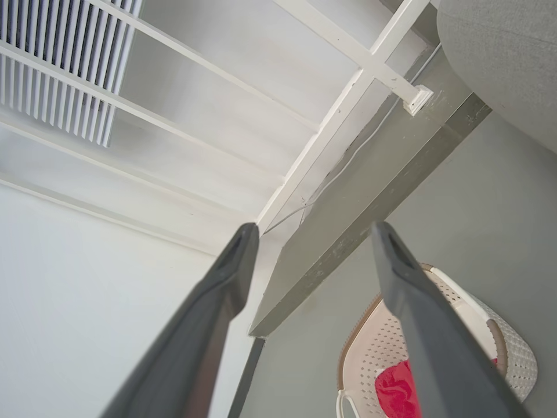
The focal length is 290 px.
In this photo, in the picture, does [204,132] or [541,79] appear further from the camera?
[204,132]

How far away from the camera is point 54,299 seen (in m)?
0.939

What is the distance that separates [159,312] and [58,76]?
0.770m

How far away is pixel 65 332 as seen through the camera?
0.947 m

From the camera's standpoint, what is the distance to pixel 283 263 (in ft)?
3.695

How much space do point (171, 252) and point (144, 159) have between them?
0.345m

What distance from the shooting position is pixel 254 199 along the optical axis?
118.8 cm

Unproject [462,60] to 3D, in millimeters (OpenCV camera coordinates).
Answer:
(233, -190, 338)

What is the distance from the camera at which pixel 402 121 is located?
0.760m

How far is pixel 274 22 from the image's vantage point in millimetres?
832

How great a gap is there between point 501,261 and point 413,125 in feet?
1.323

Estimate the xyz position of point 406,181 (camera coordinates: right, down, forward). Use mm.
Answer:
(327, -70, 703)

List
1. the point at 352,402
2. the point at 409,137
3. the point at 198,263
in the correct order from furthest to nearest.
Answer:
the point at 198,263
the point at 409,137
the point at 352,402

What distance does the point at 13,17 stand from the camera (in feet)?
2.077

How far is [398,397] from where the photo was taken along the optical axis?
42.8 centimetres

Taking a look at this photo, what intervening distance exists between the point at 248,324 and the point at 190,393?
117.6 cm

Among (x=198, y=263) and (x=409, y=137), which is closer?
(x=409, y=137)

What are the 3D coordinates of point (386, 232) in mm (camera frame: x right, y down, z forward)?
(38, 8, 96)

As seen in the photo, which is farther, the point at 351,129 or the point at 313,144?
the point at 351,129

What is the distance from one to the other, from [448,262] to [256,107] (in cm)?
75.5

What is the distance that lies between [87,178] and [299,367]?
35.81 inches

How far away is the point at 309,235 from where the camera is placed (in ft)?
3.344

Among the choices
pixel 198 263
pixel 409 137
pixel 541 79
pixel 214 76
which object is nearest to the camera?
pixel 541 79
